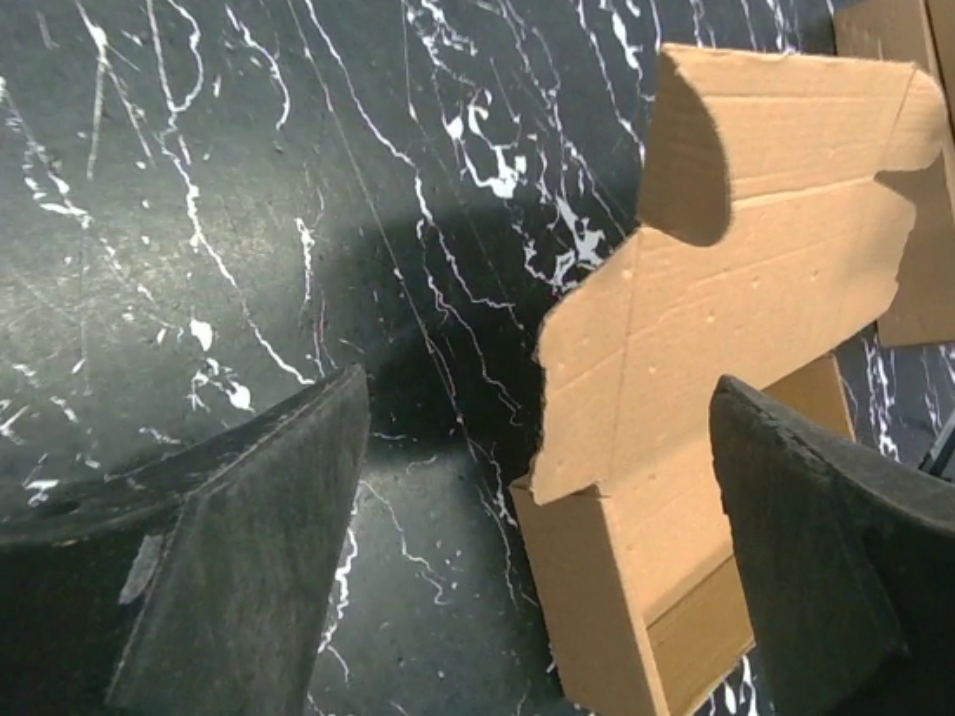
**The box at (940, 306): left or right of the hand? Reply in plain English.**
For alignment with the box at (940, 306), the direction of travel is right.

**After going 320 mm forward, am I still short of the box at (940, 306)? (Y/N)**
N

